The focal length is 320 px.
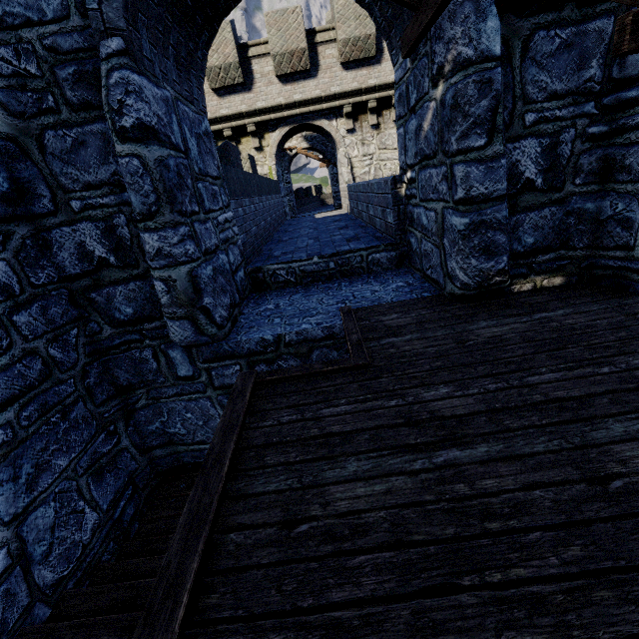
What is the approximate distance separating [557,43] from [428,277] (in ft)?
8.53

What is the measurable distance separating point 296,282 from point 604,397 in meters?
4.40

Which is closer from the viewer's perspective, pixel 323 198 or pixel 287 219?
pixel 287 219

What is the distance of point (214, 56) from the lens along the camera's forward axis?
1166cm

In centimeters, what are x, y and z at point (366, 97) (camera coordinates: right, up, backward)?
(189, 885, -1273)

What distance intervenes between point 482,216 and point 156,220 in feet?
10.7

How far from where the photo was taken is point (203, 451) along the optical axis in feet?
15.1

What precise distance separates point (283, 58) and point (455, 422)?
1436 centimetres

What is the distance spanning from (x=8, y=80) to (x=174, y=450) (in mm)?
4450

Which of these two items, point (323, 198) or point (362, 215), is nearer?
point (362, 215)

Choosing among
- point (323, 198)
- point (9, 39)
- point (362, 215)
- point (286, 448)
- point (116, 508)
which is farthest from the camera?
point (323, 198)

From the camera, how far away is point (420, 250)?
15.4ft

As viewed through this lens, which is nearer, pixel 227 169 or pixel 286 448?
pixel 286 448

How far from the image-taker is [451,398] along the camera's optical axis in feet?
7.37

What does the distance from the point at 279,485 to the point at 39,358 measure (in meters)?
2.97

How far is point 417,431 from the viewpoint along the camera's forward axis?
202cm

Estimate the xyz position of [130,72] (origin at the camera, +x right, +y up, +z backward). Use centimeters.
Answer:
(-166, 216, -280)

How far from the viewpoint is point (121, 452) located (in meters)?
4.08

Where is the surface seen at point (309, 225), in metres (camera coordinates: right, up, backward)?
(-0.36, 3.22, -10.89)

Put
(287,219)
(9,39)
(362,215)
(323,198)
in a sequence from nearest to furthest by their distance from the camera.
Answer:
(9,39) → (362,215) → (287,219) → (323,198)

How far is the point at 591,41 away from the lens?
288 centimetres

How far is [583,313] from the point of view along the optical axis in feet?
9.96

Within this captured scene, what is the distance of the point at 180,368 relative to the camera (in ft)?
13.4
